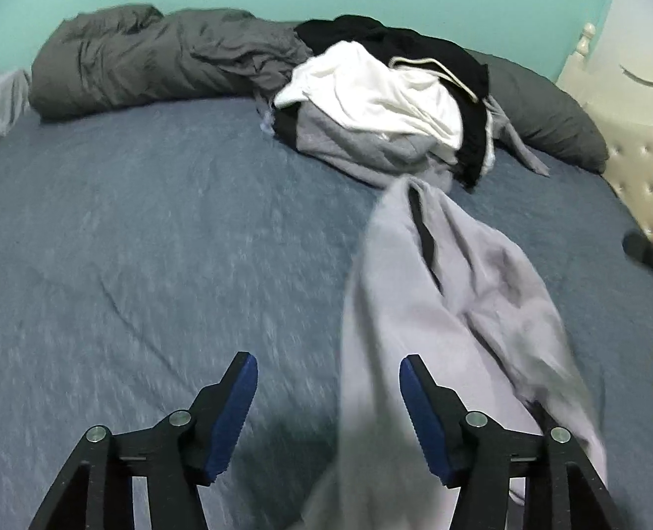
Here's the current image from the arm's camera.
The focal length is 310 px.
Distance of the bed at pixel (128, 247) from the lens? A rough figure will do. Looks like 31 centimetres.
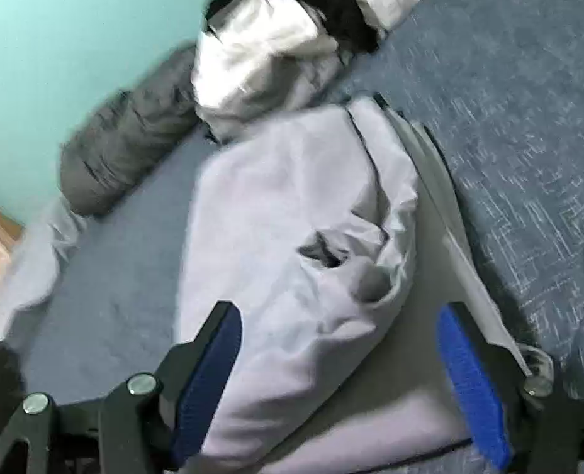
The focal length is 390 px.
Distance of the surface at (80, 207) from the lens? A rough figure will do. Looks like 103 centimetres.
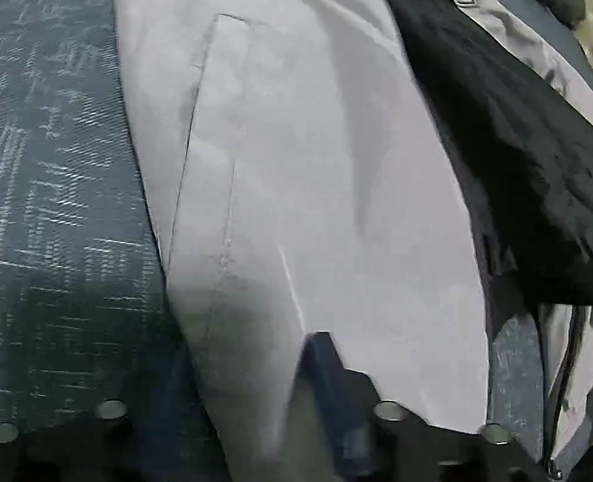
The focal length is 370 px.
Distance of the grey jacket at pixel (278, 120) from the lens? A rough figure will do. Looks like 13 centimetres.
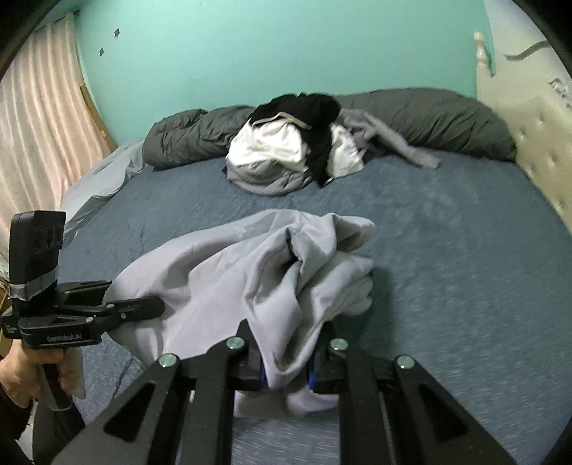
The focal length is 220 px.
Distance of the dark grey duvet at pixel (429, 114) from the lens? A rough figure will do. Looks like 54 centimetres.
